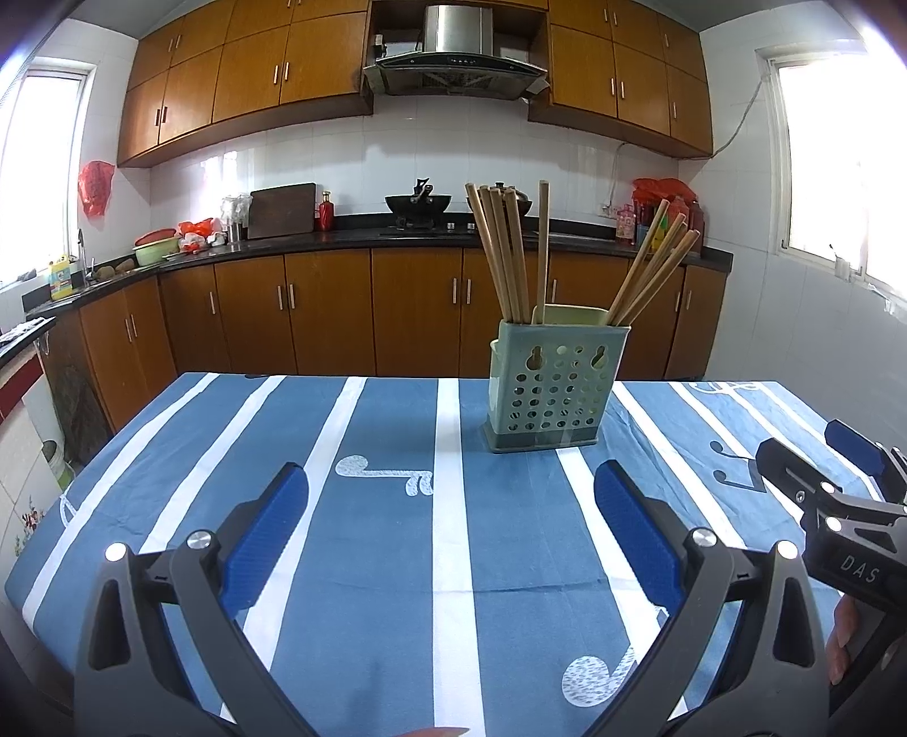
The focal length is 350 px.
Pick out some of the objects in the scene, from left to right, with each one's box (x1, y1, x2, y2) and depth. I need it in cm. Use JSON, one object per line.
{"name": "red plastic bag", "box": [177, 218, 214, 238], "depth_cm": 157.4}
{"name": "dark wooden cutting board", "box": [248, 183, 316, 239], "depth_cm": 165.4}
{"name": "red bottle", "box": [318, 190, 334, 231], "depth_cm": 166.3}
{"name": "black wok", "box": [385, 194, 451, 220], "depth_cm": 143.9}
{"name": "wooden chopstick", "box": [466, 183, 512, 322], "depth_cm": 25.2}
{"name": "green plastic utensil holder", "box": [484, 305, 630, 453], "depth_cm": 32.9}
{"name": "wooden chopstick", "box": [489, 188, 522, 324], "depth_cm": 20.9}
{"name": "wooden chopstick", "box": [504, 188, 532, 324], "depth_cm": 22.2}
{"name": "wooden chopstick", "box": [618, 230, 700, 325], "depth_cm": 29.2}
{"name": "wooden chopstick", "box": [623, 214, 686, 310], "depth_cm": 24.2}
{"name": "red plastic bag", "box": [633, 178, 698, 205], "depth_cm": 166.6}

